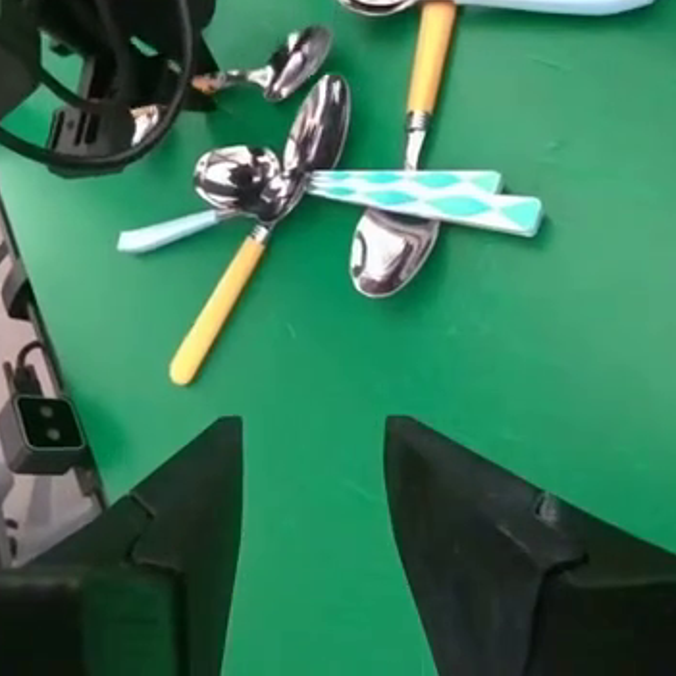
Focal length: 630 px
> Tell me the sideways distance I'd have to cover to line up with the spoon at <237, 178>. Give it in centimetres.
2.0 centimetres to the left
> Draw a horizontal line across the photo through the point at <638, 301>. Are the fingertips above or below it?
Below
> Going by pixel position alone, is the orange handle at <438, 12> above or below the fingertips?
Above
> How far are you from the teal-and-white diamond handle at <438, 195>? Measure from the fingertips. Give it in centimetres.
20.3 centimetres
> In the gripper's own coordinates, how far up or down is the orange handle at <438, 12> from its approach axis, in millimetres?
98 millimetres up
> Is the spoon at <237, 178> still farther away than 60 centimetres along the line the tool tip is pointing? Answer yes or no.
No
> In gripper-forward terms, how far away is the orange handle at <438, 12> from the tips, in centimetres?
24.7 centimetres
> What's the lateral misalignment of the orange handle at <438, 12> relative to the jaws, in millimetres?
80 millimetres to the right
